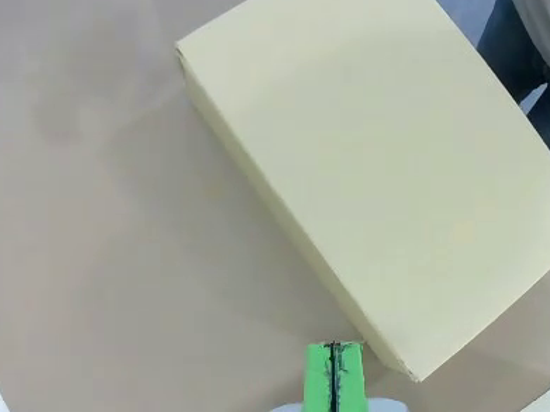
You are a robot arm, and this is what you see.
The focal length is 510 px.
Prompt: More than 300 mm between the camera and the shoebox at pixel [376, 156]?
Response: yes

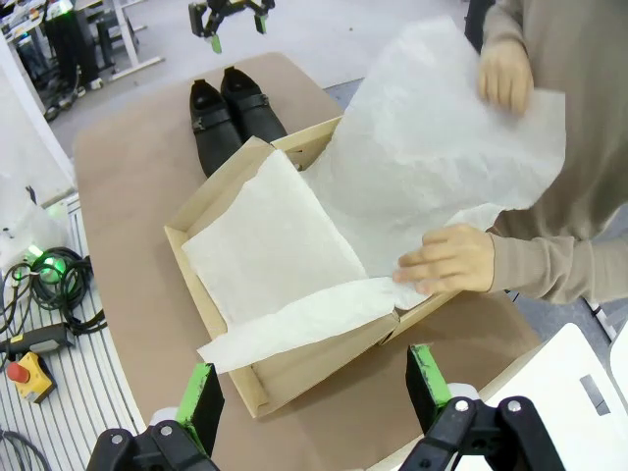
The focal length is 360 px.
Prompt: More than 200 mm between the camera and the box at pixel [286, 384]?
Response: yes

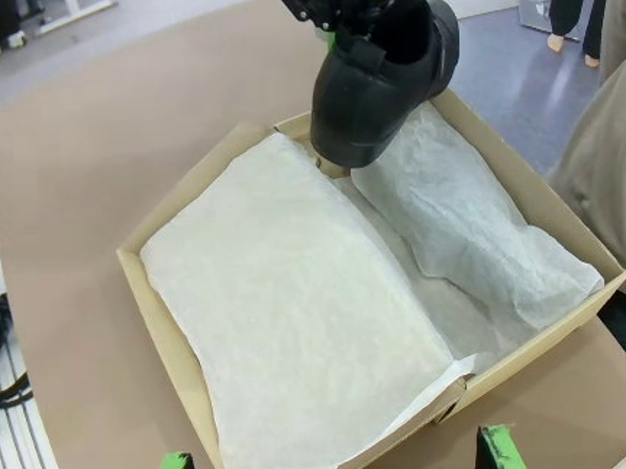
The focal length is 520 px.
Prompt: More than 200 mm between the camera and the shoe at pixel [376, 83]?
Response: yes

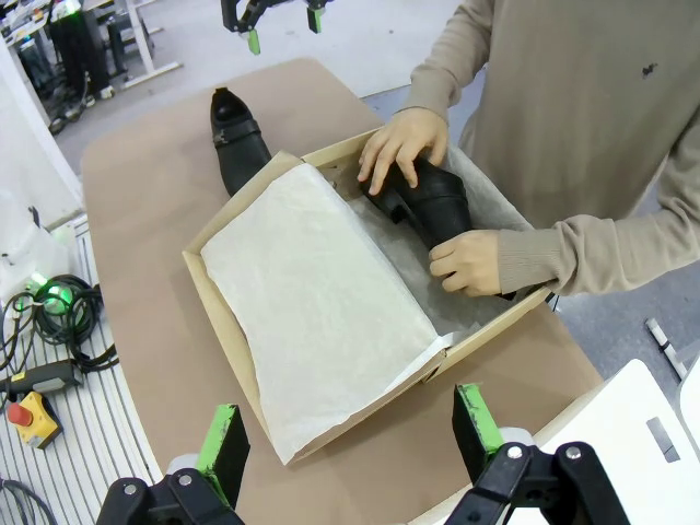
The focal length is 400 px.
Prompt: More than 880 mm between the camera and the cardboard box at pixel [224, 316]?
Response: no

